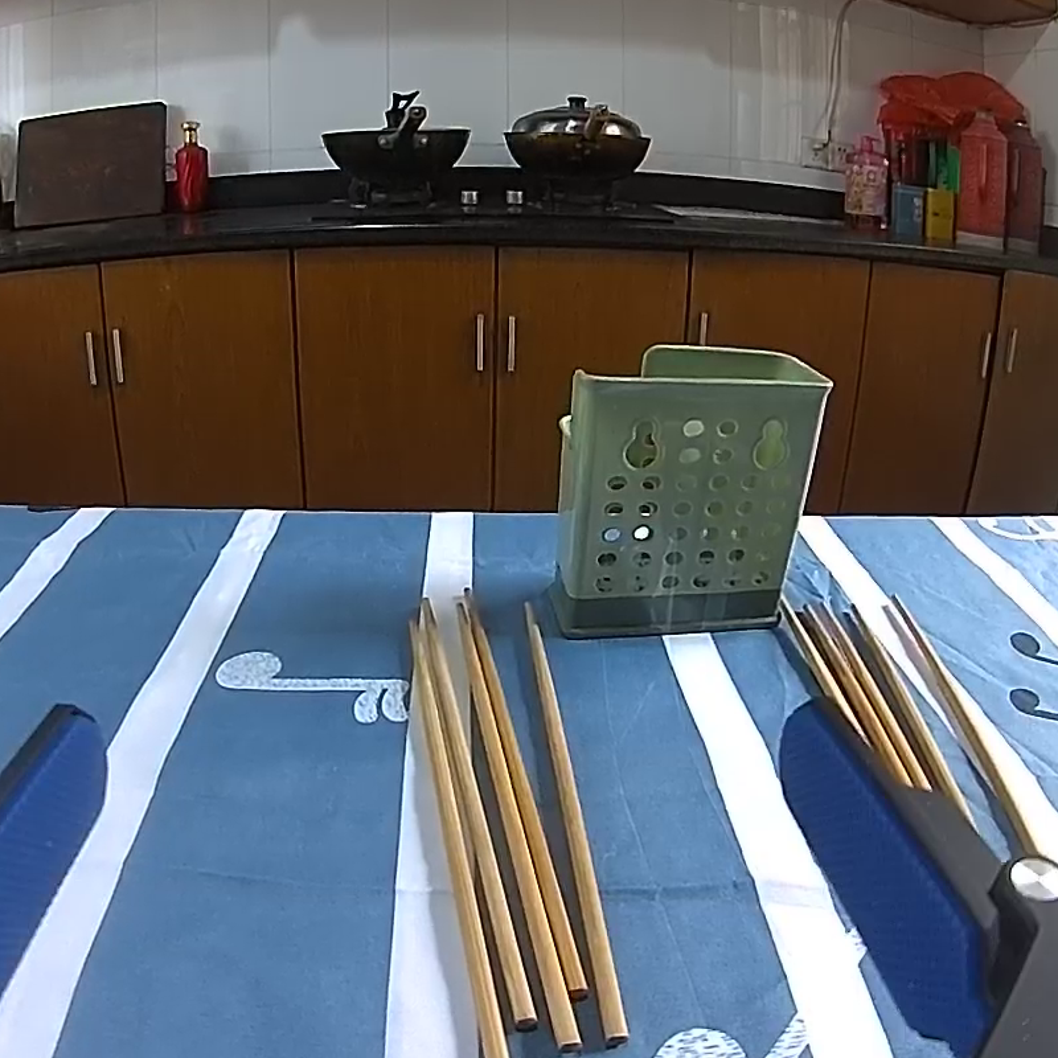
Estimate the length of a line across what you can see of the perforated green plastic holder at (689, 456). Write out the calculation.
Actual span ≈ 15.6 cm
Opposite edges: (680, 631), (700, 347)
Span in the image = √((700 - 680)² + (631 - 347)²) = 285 px
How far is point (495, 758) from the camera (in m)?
0.328
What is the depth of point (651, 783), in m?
0.318
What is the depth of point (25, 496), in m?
1.584
